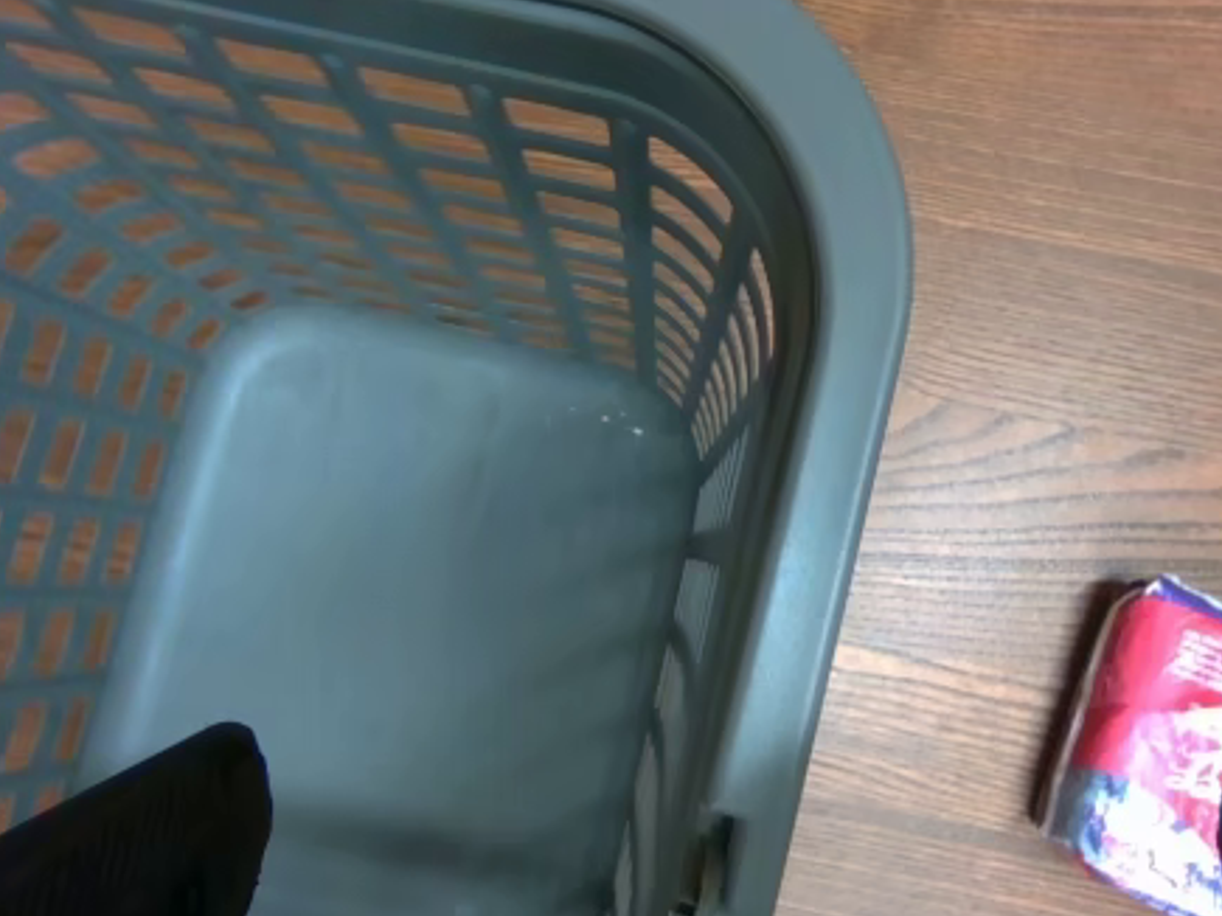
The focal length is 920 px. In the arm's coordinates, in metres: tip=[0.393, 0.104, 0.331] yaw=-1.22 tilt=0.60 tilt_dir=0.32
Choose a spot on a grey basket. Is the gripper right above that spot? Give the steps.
Grey basket: at (366, 268)
Where the gripper would land: (716, 706)
Error right in the picture ≈ -0.141 m
Error up in the picture ≈ 0.145 m
Picture right, in the arm's axes = (cos(yaw), sin(yaw)) = (cos(-1.22), sin(-1.22)) = (0.344, -0.939)
Picture up, in the arm's axes = (-sin(yaw), cos(yaw)) = (0.939, 0.344)
Move = error right × picture right + error up × picture up = -0.141 × (0.344, -0.939) + 0.145 × (0.939, 0.344) = (0.088, 0.182) m
Target = tip + move = (0.393, 0.104) + (0.088, 0.182) = (0.481, 0.286) m
Distance to move = √(0.088² + 0.182²) = 0.202 m
Lined up (within 0.02 m)? 0.202 ≥ 0.02, so no
